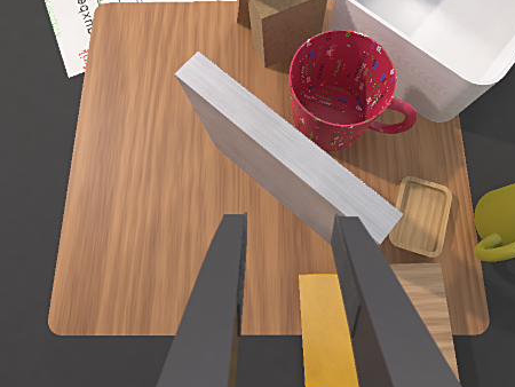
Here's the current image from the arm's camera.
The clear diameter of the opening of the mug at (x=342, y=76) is 9 cm.
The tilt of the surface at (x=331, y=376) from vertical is 49°.
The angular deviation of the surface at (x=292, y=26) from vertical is 0°.
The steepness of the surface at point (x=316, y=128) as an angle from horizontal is 86°.
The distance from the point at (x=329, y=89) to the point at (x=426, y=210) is 16 cm.
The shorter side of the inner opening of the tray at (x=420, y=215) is 4 cm.
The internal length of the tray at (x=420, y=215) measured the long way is 6 cm.
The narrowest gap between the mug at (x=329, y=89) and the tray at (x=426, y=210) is 5 cm.
